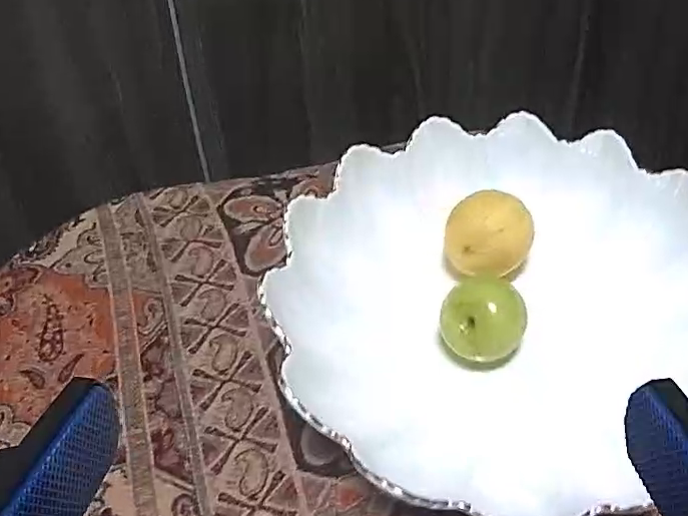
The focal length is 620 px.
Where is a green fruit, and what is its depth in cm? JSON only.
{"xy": [481, 316], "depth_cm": 31.8}
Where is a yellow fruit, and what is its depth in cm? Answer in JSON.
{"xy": [487, 225], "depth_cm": 35.9}
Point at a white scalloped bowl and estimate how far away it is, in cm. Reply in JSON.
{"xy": [637, 289], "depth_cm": 36.8}
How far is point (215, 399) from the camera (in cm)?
33.3
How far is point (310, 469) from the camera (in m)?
0.30
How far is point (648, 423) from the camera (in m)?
0.10
